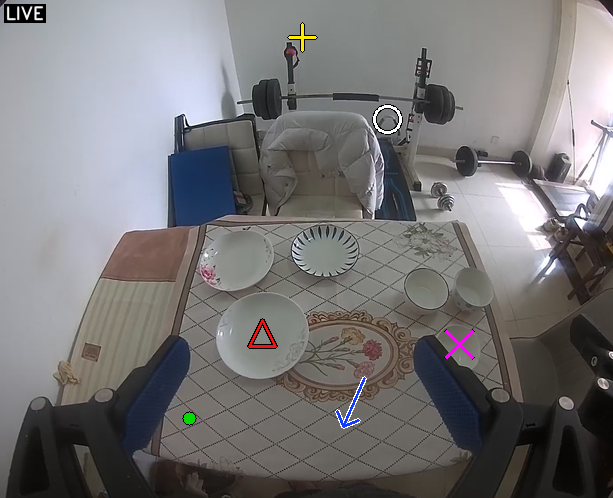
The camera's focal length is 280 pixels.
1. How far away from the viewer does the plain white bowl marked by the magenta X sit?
53.8 cm.
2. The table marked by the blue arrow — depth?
45.0 cm.
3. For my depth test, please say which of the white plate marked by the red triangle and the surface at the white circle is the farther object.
The surface at the white circle.
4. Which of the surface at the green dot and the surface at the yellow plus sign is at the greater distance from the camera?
The surface at the yellow plus sign.
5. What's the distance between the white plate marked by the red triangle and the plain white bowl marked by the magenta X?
46.1 cm.
